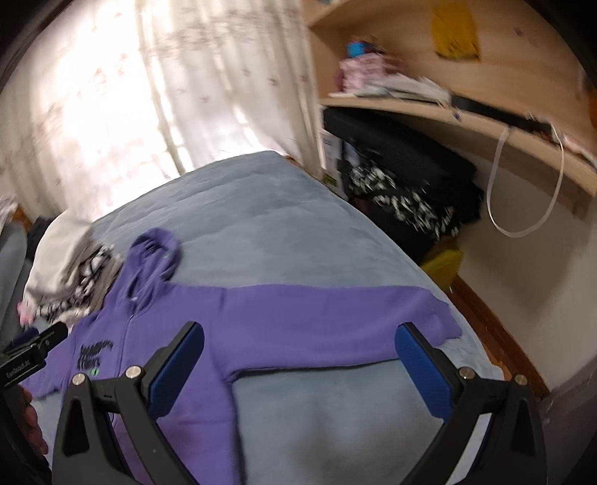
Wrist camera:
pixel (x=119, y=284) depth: 47 centimeters.
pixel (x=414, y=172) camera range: 63 centimeters.
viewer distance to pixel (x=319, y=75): 89 centimeters.
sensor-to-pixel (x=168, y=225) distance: 65 centimeters.
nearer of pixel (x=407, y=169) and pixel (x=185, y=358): Pixel (x=185, y=358).
